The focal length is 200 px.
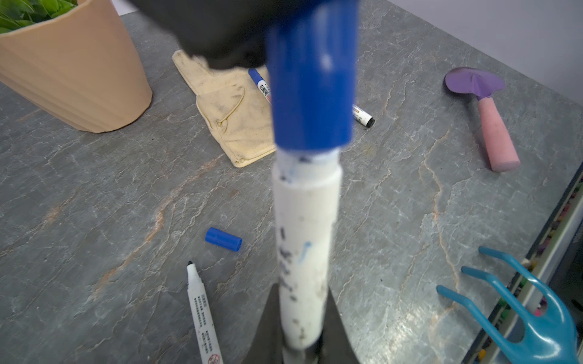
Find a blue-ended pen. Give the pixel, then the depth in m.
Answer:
(260, 85), 0.297 m

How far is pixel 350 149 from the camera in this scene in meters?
0.272

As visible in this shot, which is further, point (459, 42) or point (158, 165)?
point (459, 42)

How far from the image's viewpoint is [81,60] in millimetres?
194

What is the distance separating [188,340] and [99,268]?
11.1cm

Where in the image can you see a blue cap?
(310, 85)

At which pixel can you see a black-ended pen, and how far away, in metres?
[363, 116], 0.282 metres

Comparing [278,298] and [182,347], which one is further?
[182,347]

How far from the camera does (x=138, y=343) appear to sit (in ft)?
0.561

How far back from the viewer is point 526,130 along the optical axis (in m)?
0.300

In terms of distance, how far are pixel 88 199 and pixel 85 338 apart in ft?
0.424

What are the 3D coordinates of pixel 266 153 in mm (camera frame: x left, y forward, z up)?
(37, 260, 30)

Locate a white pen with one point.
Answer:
[304,227]

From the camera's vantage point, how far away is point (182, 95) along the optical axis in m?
0.307

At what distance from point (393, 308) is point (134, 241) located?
26.0 cm

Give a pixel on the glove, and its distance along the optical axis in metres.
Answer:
(233,116), 0.284 metres

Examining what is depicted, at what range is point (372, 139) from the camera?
0.281 meters

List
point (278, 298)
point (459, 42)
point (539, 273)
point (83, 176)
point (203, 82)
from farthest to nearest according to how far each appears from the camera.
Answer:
1. point (459, 42)
2. point (203, 82)
3. point (83, 176)
4. point (539, 273)
5. point (278, 298)

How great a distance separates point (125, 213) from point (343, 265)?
0.237 meters

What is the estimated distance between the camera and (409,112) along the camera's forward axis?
30.7 cm

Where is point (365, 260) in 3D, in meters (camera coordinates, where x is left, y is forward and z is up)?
(-0.071, 0.207, -0.077)

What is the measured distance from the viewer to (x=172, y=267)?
7.82 inches
